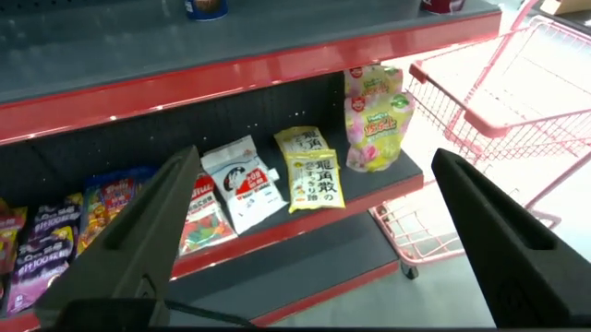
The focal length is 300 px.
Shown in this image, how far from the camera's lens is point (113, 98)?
0.350 m

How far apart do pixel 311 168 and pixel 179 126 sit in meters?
0.342

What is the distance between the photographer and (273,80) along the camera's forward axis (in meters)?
0.399

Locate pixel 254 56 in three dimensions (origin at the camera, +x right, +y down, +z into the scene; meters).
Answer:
(-0.049, -0.147, 0.385)

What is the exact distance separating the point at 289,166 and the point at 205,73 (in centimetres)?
43.3

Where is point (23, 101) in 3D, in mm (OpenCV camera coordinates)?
(-291, -77, 329)

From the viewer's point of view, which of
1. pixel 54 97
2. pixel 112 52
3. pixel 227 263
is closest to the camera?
pixel 54 97

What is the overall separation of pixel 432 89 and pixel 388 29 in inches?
14.83

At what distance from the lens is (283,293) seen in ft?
3.152

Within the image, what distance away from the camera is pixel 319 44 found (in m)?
0.404

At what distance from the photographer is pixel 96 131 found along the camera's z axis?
2.209ft

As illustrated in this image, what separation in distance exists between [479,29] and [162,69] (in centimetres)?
48.3

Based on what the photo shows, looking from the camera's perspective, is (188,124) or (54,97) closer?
(54,97)

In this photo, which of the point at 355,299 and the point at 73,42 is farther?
the point at 355,299

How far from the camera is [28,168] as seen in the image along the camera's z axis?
673 mm

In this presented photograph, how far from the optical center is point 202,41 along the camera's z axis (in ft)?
1.356

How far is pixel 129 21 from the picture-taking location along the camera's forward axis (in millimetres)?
475

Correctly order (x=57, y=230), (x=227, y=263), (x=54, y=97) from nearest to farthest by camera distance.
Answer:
1. (x=54, y=97)
2. (x=57, y=230)
3. (x=227, y=263)

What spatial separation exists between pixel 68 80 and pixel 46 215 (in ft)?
1.629

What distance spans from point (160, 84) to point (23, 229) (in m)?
0.589

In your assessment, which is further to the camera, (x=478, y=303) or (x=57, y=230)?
(x=478, y=303)

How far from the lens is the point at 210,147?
825 mm

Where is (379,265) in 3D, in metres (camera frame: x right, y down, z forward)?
(0.292, 0.314, 1.026)
